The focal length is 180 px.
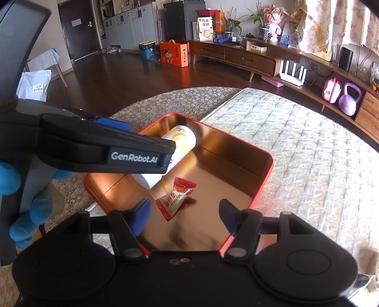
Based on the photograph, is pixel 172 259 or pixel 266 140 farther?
pixel 266 140

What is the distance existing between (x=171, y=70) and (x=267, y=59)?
46.44 inches

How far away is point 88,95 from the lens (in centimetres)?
176.8

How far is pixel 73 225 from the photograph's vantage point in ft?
0.23

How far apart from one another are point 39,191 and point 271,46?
1.76 meters

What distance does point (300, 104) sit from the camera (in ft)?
4.32

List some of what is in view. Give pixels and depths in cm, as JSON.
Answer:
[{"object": "red-rimmed metal tin", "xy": [236, 165], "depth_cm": 26.8}]

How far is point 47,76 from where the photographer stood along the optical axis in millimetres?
608

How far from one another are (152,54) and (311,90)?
2.25 meters

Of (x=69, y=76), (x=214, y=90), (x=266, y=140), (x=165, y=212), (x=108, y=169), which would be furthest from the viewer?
(x=69, y=76)

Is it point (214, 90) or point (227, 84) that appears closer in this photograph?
point (214, 90)

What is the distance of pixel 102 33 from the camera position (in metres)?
3.45

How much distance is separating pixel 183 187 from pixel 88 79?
2.81 metres

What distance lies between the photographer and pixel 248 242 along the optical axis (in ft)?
0.20

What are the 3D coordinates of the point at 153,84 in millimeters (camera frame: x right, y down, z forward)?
(-346, -824, 1733)

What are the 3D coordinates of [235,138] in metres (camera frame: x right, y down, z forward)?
(0.068, -0.031, 0.233)

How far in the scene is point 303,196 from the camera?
0.23 m

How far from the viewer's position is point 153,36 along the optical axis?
2.24 metres
